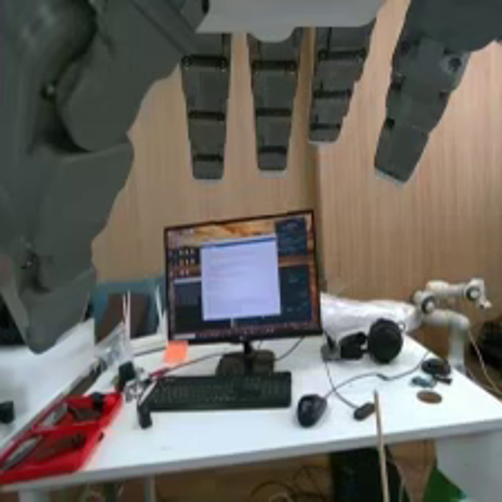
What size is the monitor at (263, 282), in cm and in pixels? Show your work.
Actual size ≈ 52.5 cm
Endpoints: (166, 293), (317, 276)
Size in pixels = √((317 − 166)² + (293 − 276)²) = 152 px
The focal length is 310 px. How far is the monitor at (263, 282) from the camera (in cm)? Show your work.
Depth = focal length × actual size ÷ size in pixels = 310 × 52.5 ÷ 152 = 107.1 cm
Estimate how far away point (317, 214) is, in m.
2.583
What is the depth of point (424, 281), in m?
2.553
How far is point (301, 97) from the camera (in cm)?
266.3
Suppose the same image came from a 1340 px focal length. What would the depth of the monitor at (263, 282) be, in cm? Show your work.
Depth = focal length × actual size ÷ size in pixels = 1340 × 52.5 ÷ 152 = 462.8 cm
